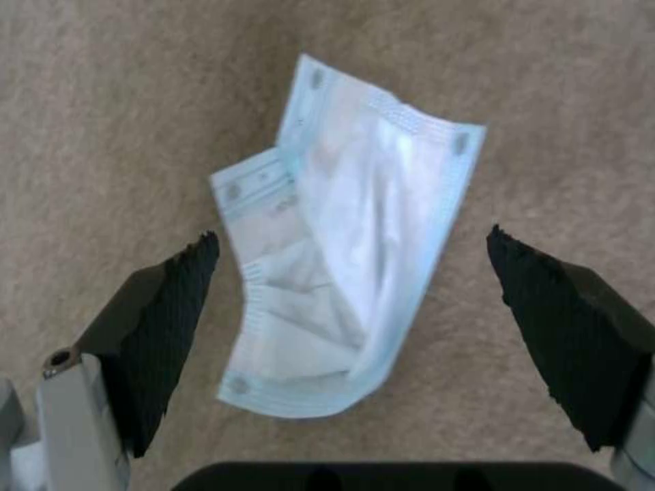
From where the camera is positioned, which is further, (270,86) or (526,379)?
(270,86)

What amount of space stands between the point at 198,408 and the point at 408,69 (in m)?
0.170

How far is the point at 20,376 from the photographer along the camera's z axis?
223 millimetres

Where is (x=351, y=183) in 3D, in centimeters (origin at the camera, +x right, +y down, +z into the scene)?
(1.0, -2.1, 15.2)

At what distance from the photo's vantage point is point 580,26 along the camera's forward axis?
136mm

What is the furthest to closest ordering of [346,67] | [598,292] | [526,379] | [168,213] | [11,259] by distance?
[11,259]
[168,213]
[346,67]
[526,379]
[598,292]

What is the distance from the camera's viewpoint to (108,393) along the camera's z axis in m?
0.071

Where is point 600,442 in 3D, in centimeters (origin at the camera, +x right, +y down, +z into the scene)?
(6.4, 3.5, 7.7)

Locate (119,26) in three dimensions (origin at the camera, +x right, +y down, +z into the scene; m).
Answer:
(-0.138, -0.108, 0.217)

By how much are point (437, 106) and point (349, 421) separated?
4.60 inches

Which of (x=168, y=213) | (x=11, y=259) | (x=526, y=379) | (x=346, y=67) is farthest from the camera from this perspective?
(x=11, y=259)

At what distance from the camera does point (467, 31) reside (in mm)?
150

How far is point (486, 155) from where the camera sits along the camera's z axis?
144 millimetres

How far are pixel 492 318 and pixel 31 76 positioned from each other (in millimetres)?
325

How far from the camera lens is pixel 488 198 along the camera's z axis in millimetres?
143

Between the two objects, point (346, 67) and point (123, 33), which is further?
point (123, 33)

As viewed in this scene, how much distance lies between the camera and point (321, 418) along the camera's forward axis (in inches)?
6.25

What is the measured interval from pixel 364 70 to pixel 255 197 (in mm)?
72

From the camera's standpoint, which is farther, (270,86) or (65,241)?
(65,241)

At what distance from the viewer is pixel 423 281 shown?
0.141 meters

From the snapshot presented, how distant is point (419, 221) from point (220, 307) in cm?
10.9

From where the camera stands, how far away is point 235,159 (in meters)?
0.182

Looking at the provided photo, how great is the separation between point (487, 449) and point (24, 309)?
0.953ft
